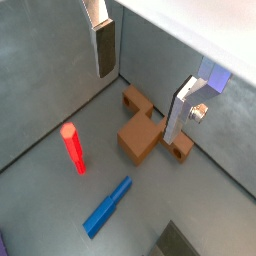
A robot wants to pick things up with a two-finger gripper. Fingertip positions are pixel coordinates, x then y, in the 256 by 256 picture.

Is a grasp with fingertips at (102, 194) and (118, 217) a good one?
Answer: Yes

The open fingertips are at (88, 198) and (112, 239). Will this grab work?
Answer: Yes

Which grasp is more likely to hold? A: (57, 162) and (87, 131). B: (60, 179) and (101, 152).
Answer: A

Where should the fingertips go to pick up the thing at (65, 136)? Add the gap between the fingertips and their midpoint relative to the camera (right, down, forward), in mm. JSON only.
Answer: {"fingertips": [[60, 152], [85, 138]], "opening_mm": 43, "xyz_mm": [-86, 20, 259]}

